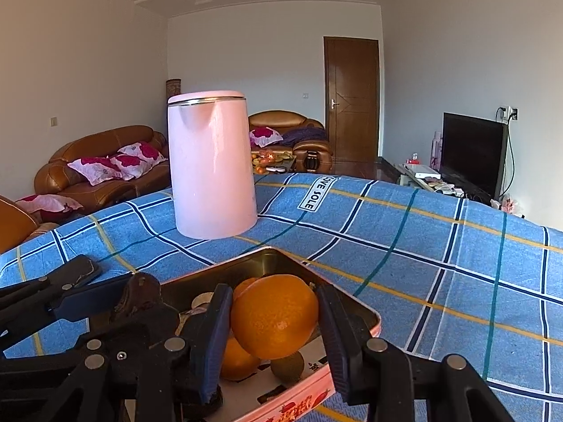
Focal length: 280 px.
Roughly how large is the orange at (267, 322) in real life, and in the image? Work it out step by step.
True size ≈ 3.8 cm
Opposite edges: (241, 346), (308, 286)
Apparent size = √((308 - 241)² + (346 - 286)²) = 90 px
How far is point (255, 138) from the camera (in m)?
3.421
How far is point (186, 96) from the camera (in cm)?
33.2
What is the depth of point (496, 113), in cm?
114.1
